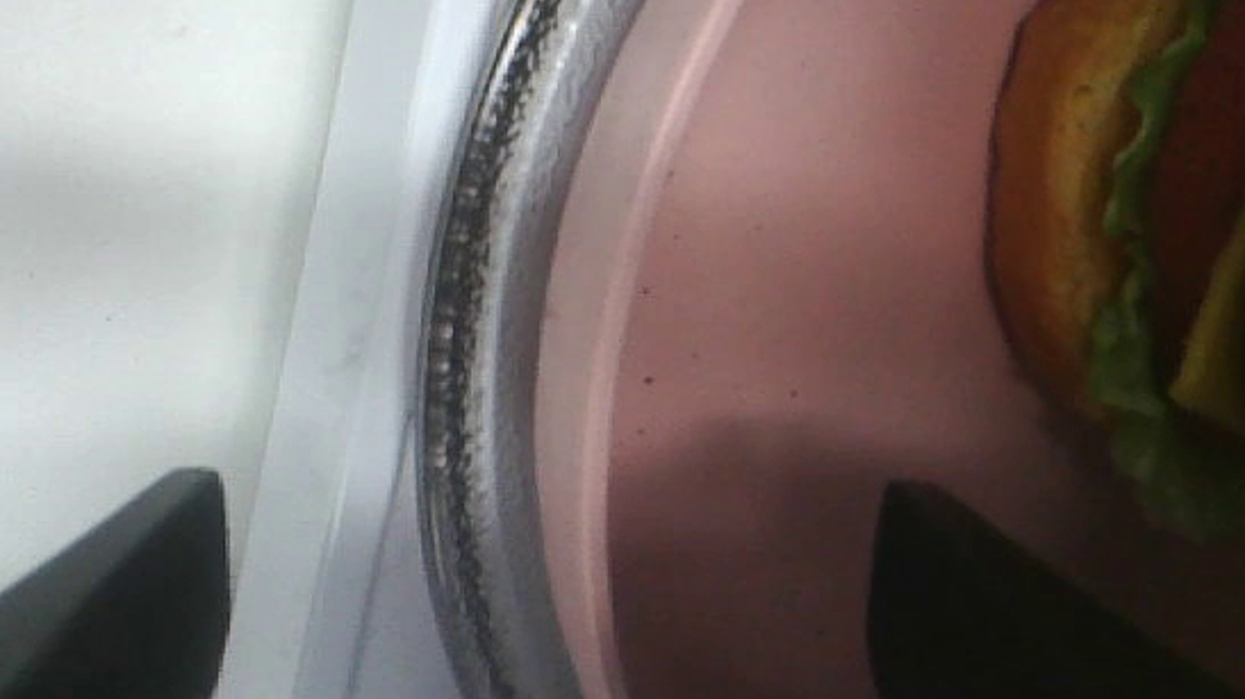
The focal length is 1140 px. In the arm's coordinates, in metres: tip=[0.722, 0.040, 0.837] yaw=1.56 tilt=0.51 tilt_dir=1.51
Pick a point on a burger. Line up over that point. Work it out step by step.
Burger: pixel (1145, 212)
Where the gripper would land: (540, 527)
Offset right in the picture ≈ 0.098 m
Offset up in the picture ≈ 0.020 m
Picture right, in the arm's axes = (cos(yaw), sin(yaw)) = (cos(1.56), sin(1.56)) = (0.011, 1.000)
Picture up, in the arm's axes = (-sin(yaw), cos(yaw)) = (-1.000, 0.011)
Move = offset right × picture right + offset up × picture up = 0.098 × (0.011, 1.000) + 0.020 × (-1.000, 0.011) = (-0.019, 0.098) m
Goal = tip + move = (0.722, 0.040) + (-0.019, 0.098) = (0.703, 0.138) m
Length of the move = √((-0.019)² + 0.098²) = 0.100 m
Lined up before moving (within 0.02 m)? 0.100 ≥ 0.02, so no
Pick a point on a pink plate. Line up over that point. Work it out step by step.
Pink plate: pixel (815, 329)
Where the gripper would land: (540, 527)
Offset right in the picture ≈ 0.059 m
Offset up in the picture ≈ 0.002 m
Picture right, in the arm's axes = (cos(yaw), sin(yaw)) = (cos(1.56), sin(1.56)) = (0.011, 1.000)
Picture up, in the arm's axes = (-sin(yaw), cos(yaw)) = (-1.000, 0.011)
Move = offset right × picture right + offset up × picture up = 0.059 × (0.011, 1.000) + 0.002 × (-1.000, 0.011) = (-0.001, 0.059) m
Goal = tip + move = (0.722, 0.040) + (-0.001, 0.059) = (0.721, 0.099) m
Length of the move = √((-0.001)² + 0.059²) = 0.059 m
Lined up before moving (within 0.02 m)? 0.059 ≥ 0.02, so no
